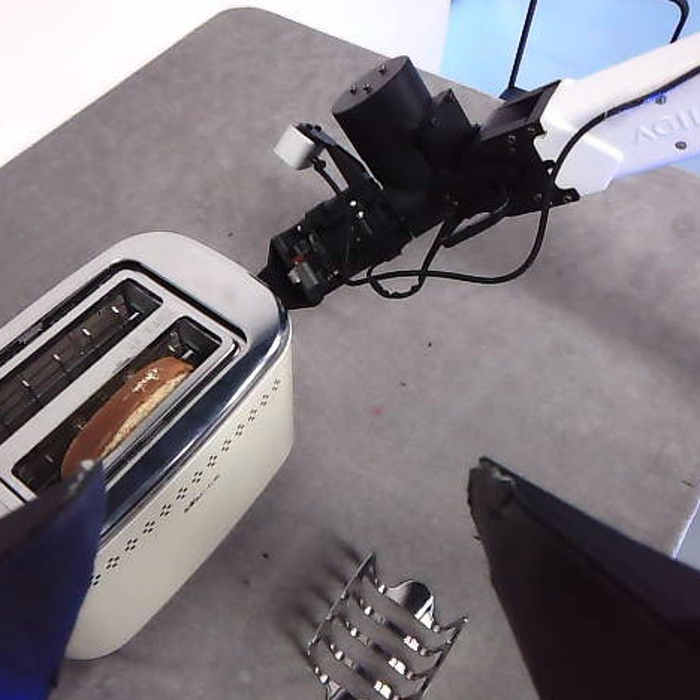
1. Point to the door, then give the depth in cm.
door not found
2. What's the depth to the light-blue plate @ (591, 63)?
not in this picture
